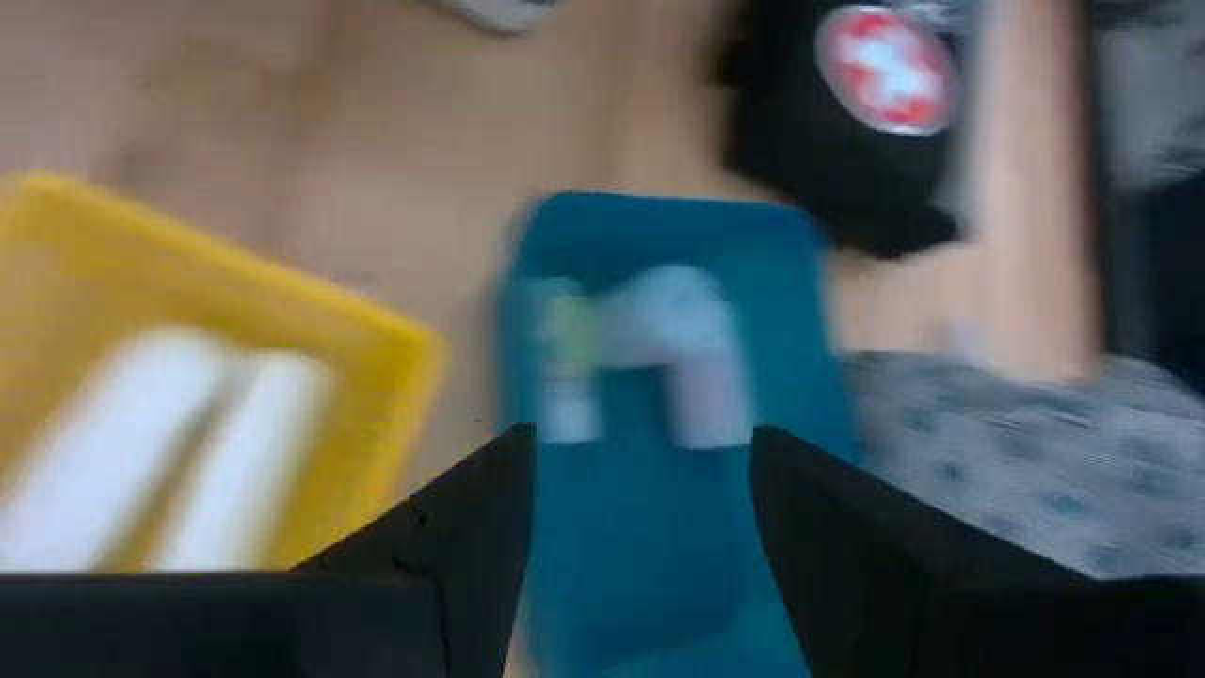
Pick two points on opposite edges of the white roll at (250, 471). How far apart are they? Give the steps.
True size: about 2.8 cm
Edge pixels: (202, 450), (290, 489)
Apparent size = sqrt((290 - 202)^2 + (489 - 450)^2) = 96 px
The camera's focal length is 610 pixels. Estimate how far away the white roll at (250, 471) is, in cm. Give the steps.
Distance = focal length * true size / apparent size = 610 * 2.8 / 96 = 17.8 cm
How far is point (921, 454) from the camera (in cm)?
28.6
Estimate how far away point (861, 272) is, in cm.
34.4
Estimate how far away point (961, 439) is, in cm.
28.0
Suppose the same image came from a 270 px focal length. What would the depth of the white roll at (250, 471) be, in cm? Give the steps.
Distance = focal length * true size / apparent size = 270 * 2.8 / 96 = 7.9 cm
